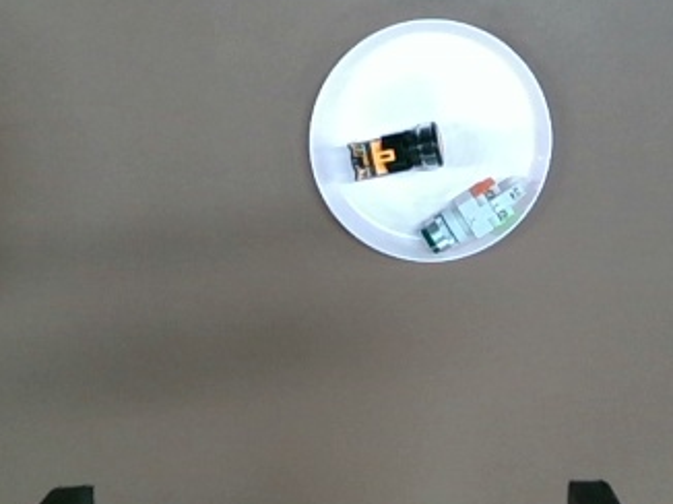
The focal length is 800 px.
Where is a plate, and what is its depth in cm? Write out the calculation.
Position in the image: (432, 71)
Endpoints: (310, 140), (552, 140)
Size in pixels = 552 - 310 = 242 px
True size: about 18.5 cm
Distance = focal length * true size / size in pixels = 800 * 18.5 / 242 = 61.2 cm
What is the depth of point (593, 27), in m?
0.611
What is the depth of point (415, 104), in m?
0.618
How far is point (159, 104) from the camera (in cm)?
62.1
